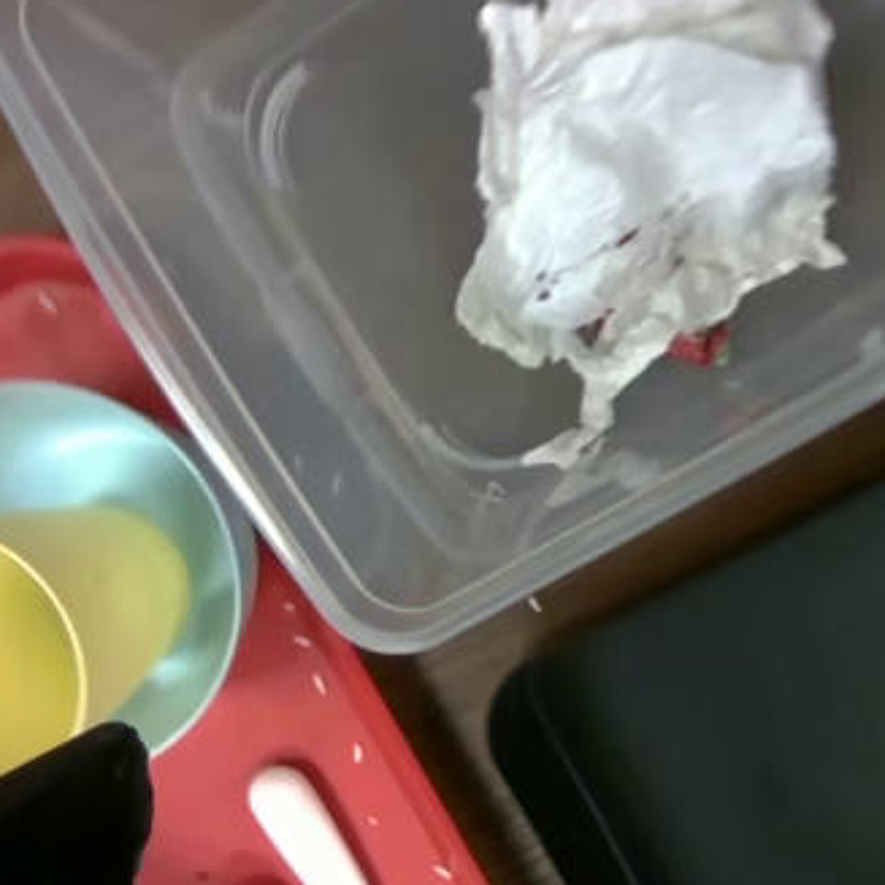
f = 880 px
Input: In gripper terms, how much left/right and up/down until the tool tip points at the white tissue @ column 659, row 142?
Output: That's 0.023m to the right and 0.048m up.
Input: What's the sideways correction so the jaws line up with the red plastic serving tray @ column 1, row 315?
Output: 0.192m to the left, more or less.
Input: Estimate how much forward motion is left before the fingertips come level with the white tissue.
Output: 0.179m along the approach axis.
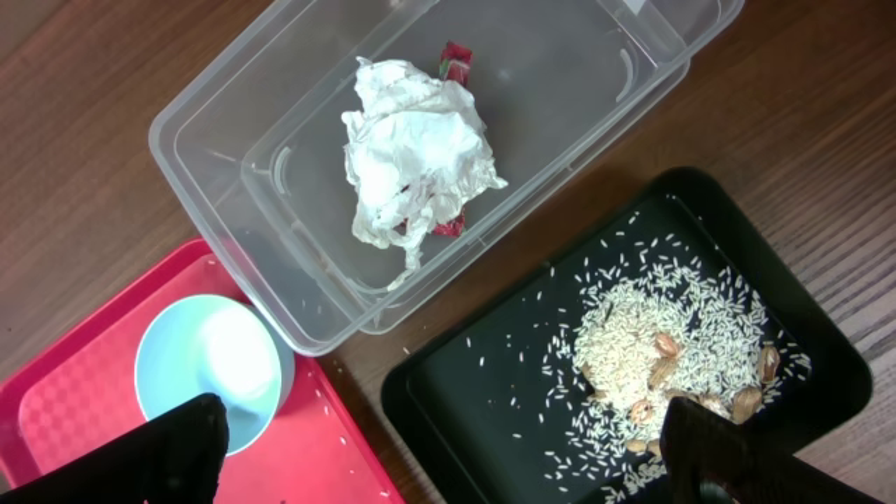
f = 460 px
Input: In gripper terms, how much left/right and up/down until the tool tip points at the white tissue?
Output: That's 0.020m to the left and 0.005m up.
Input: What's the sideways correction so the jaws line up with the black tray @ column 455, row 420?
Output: 0.008m to the right, more or less.
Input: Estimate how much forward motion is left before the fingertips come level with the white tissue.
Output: 0.241m along the approach axis.
